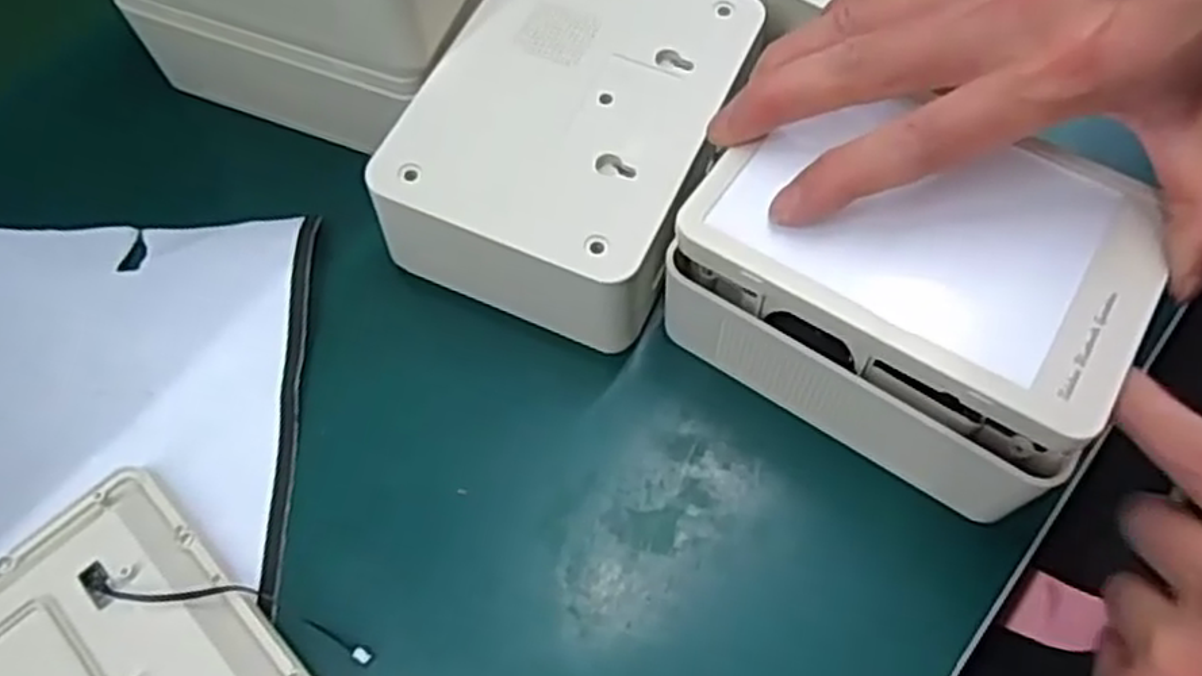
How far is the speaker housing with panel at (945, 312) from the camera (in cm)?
31.9
